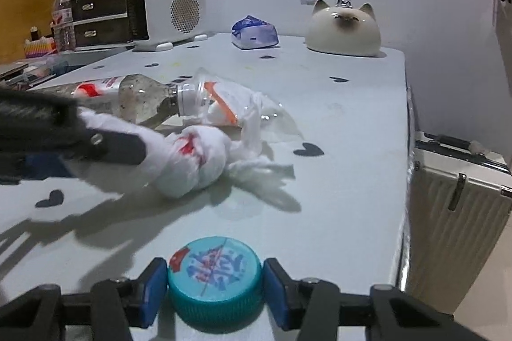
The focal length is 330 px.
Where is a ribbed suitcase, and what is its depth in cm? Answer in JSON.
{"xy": [459, 224], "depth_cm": 64.5}
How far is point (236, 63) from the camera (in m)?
0.60
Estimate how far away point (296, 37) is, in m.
0.85
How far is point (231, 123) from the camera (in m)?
0.30
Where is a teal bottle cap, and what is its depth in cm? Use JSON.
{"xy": [215, 272], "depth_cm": 13.0}
